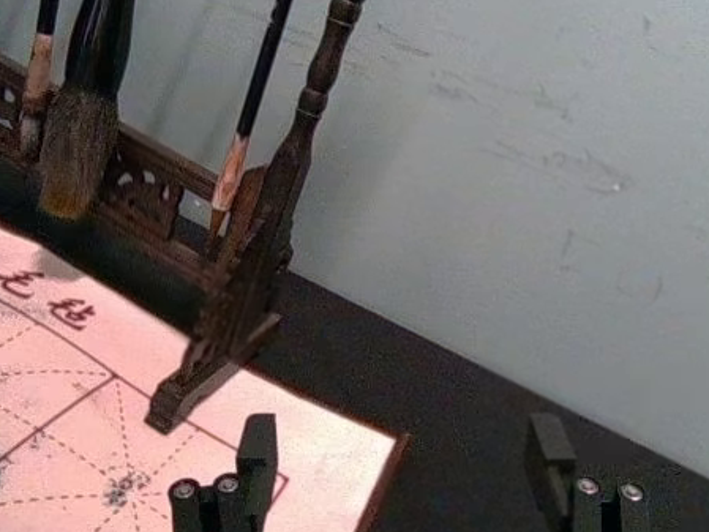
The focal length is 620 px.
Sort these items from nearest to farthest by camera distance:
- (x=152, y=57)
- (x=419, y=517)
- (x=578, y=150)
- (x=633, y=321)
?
1. (x=419, y=517)
2. (x=578, y=150)
3. (x=633, y=321)
4. (x=152, y=57)

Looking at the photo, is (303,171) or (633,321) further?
(633,321)

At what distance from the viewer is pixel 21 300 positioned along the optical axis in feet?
1.100

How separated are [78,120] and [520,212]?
0.256 metres

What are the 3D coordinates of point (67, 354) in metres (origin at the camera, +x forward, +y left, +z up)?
(0.315, 0.143, -0.044)

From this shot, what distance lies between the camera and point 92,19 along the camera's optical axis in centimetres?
27.2

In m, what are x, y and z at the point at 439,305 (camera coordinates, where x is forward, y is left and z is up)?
(0.429, -0.059, -0.027)

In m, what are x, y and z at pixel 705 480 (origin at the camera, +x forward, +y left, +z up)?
(0.407, -0.231, -0.142)

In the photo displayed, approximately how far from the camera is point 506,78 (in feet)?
1.197

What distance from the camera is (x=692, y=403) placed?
1.305 feet

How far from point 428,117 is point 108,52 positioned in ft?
0.630

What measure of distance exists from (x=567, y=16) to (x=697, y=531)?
0.309 metres

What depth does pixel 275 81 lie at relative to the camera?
0.414 m

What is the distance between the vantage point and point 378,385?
379 mm

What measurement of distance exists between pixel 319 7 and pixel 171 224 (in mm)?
173

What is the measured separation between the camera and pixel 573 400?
423 millimetres

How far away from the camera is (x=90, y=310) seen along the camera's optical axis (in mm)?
347

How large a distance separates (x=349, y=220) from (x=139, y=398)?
184 millimetres

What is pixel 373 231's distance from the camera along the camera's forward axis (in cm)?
42.6

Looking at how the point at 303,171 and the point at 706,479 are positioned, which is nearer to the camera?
the point at 303,171

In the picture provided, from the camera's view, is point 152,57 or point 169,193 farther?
point 152,57

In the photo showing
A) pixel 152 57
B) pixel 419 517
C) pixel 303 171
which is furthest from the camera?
pixel 152 57

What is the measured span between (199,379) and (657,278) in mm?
275
